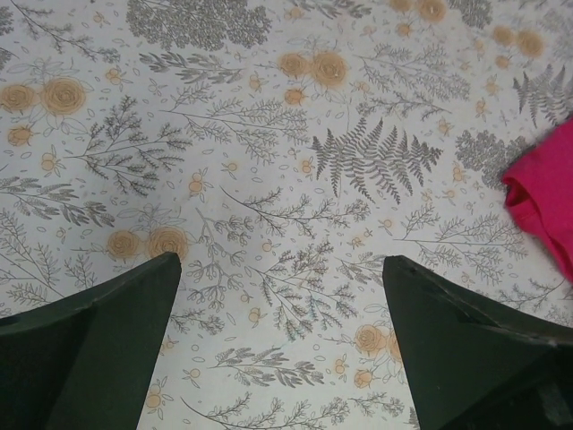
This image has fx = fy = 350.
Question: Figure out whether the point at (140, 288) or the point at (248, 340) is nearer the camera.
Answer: the point at (140, 288)

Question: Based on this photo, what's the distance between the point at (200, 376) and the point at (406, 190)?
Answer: 28.6 centimetres

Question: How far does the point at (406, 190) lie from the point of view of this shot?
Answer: 38.9 centimetres

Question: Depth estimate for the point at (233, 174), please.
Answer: 35.7 centimetres

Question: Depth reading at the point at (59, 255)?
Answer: 31.5 centimetres

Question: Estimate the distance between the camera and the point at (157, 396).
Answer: 31.1 centimetres

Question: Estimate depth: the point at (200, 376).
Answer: 32.0 centimetres

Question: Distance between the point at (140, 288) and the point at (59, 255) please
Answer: 26.2 centimetres

